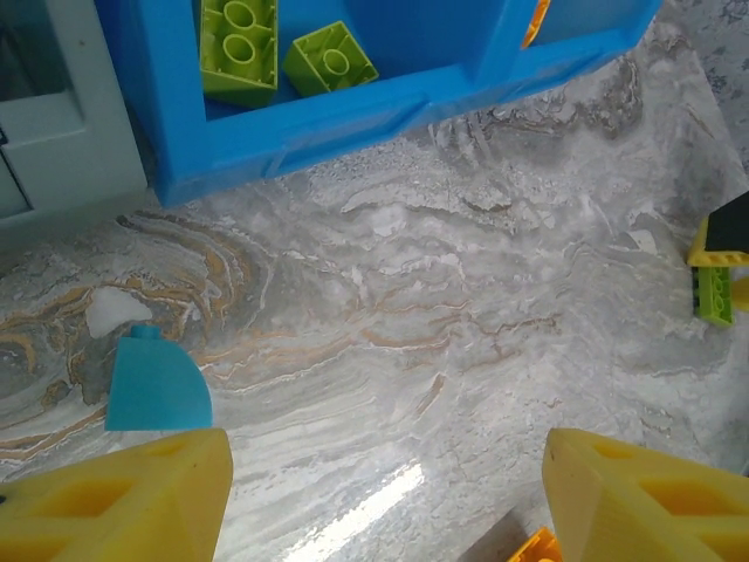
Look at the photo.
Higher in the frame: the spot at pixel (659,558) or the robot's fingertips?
The robot's fingertips are higher in the frame.
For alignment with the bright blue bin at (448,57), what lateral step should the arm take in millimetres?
Taken left-right from the claw, the bright blue bin is located 28 mm to the right.
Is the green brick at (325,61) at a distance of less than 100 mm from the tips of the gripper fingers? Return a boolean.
false
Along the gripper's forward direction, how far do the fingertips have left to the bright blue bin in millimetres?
In the gripper's forward direction, the gap from the tips to the bright blue bin measures 167 mm.
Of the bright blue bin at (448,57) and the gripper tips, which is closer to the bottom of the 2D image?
The gripper tips are closer to the bottom edge than the bright blue bin at (448,57).
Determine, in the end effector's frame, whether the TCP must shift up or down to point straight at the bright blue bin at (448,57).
In the end effector's frame, pointing straight at the bright blue bin at (448,57) requires the gripper to move up.
